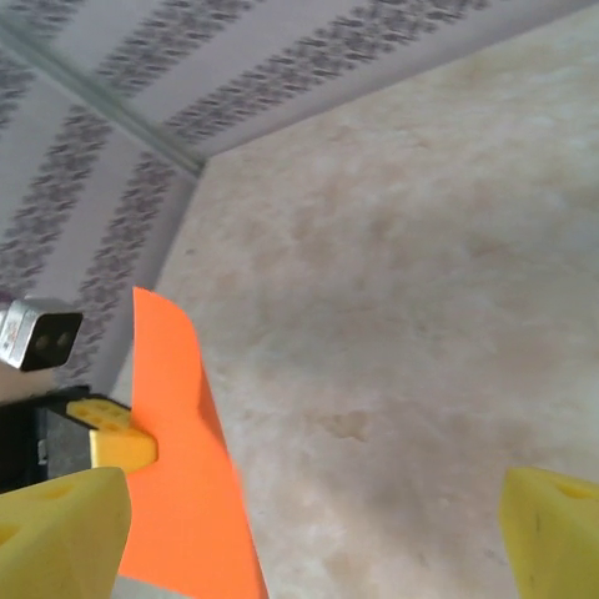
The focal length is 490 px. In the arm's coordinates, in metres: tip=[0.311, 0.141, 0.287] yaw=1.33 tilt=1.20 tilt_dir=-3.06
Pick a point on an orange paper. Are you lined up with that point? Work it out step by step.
Orange paper: pixel (169, 508)
Where the gripper would land if lowered vertically: right of the picture
Error right in the picture ≈ -0.182 m
Error up in the picture ≈ 0.044 m
Picture right, in the arm's axes = (cos(yaw), sin(yaw)) = (cos(1.33), sin(1.33)) = (0.238, 0.971)
Picture up, in the arm's axes = (-sin(yaw), cos(yaw)) = (-0.971, 0.238)
Move = error right · picture right + error up · picture up = -0.182 · (0.238, 0.971) + 0.044 · (-0.971, 0.238) = (-0.086, -0.166) m
Goal = tip + move = (0.311, 0.141) + (-0.086, -0.166) = (0.225, -0.025) m
Length of the move = √((-0.086)² + (-0.166)²) = 0.187 m
Lined up (within 0.02 m)? 0.187 ≥ 0.02, so no
